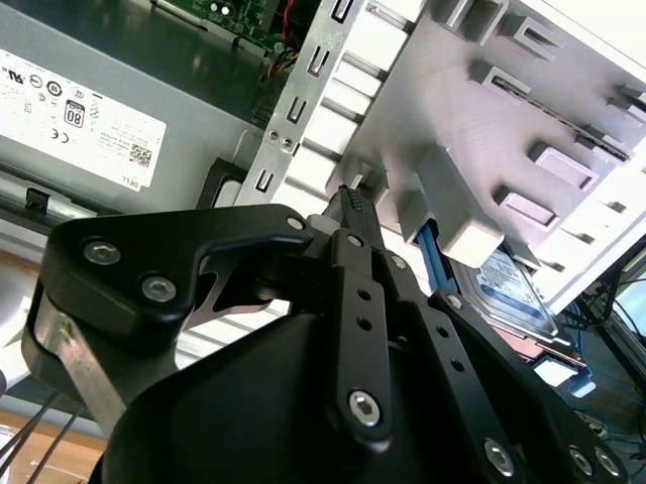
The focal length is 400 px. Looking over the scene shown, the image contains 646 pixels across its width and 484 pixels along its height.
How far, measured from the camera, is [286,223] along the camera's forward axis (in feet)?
0.373

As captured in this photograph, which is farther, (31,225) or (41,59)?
(31,225)

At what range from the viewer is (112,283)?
0.071m

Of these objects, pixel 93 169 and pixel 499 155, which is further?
pixel 499 155

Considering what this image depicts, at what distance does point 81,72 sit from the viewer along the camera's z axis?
0.180m

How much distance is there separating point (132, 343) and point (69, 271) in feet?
0.055

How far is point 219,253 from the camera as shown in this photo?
0.308 ft

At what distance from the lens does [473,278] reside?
0.290 meters

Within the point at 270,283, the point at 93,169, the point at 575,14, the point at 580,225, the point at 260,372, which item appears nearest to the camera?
the point at 260,372

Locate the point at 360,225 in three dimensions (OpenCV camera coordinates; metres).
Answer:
(0.014, -0.005, 0.143)

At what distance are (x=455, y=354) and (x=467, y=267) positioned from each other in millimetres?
226

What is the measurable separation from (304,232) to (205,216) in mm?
29

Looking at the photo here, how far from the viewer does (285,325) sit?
84 mm

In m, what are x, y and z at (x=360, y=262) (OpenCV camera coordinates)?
(0.011, 0.007, 0.112)

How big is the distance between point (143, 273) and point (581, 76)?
36.1 centimetres

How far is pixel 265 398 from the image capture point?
6.5 cm

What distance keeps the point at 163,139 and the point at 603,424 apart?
2.410 metres

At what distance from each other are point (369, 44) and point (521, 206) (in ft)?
0.644

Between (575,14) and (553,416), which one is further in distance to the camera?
(575,14)

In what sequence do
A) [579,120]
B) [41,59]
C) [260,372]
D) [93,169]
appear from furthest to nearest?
[579,120], [93,169], [41,59], [260,372]

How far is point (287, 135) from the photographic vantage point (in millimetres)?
178

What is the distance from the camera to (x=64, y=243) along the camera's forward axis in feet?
0.242

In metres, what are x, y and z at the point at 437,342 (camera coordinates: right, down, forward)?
(0.026, 0.023, 0.089)
